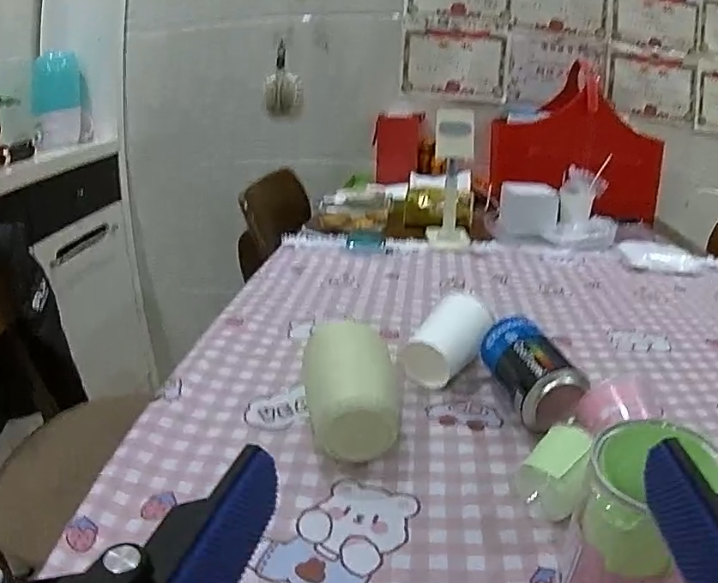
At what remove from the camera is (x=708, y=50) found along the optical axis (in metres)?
1.11

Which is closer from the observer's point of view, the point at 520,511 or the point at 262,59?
the point at 520,511

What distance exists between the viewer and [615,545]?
0.19 meters

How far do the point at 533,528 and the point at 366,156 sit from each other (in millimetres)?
1190

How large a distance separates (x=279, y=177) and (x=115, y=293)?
0.69 metres

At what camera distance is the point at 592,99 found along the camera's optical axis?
104.2 cm

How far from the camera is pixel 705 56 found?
1.12 m

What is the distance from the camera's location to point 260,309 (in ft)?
2.21

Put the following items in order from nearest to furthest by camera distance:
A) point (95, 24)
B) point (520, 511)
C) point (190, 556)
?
point (190, 556) → point (520, 511) → point (95, 24)

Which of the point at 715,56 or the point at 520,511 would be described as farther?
the point at 715,56

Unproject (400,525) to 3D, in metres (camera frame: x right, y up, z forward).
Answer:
(0.024, -0.162, 0.341)

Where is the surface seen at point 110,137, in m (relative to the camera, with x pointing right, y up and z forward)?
(-0.769, 0.457, 1.429)

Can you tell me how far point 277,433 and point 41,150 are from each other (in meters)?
1.30

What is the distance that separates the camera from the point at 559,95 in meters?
1.24

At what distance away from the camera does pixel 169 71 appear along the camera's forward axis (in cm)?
137.1

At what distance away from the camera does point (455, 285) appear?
74.2 centimetres

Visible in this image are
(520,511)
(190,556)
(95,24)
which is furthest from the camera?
(95,24)

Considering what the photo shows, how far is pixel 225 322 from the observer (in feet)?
2.08

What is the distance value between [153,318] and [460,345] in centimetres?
141.3

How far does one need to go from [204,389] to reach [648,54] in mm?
1342

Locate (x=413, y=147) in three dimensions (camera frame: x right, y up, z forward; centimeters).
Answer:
(12.3, 34.3, 122.1)

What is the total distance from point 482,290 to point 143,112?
1201mm

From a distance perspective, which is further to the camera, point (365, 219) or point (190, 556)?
point (365, 219)
